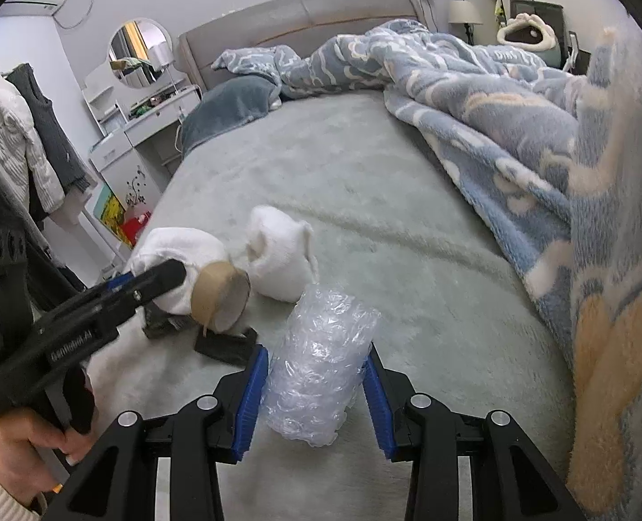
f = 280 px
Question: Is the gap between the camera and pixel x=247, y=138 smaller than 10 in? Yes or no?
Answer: no

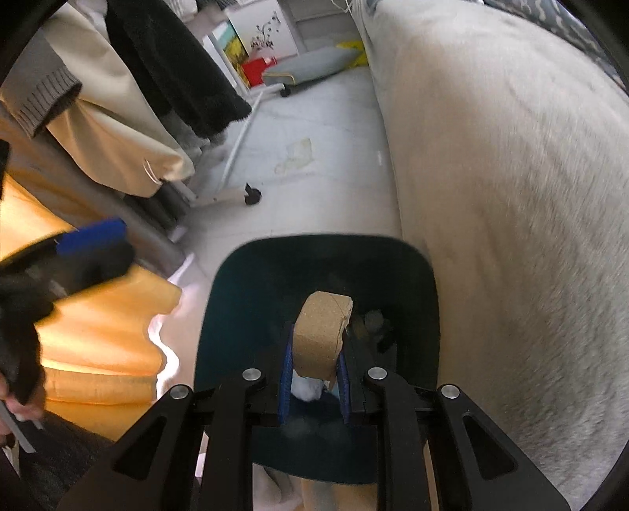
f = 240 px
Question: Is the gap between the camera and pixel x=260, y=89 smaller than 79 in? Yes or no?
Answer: yes

